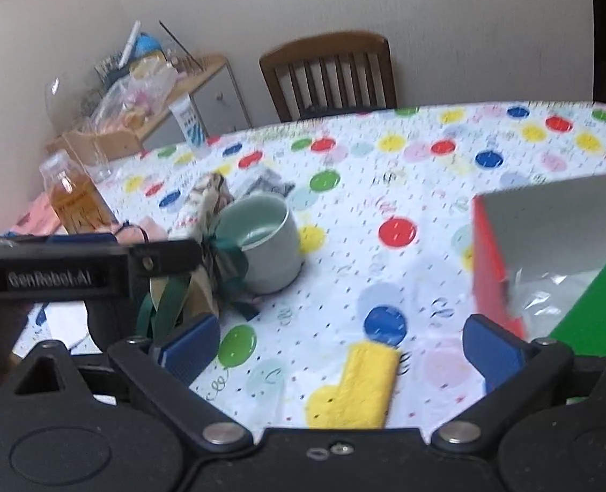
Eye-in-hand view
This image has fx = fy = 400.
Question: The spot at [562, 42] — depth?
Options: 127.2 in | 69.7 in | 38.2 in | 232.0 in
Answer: 38.2 in

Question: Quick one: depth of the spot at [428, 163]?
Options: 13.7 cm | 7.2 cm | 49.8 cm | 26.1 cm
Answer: 49.8 cm

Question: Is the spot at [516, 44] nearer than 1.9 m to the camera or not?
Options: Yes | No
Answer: Yes

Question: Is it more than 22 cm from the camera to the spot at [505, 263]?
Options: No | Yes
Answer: Yes

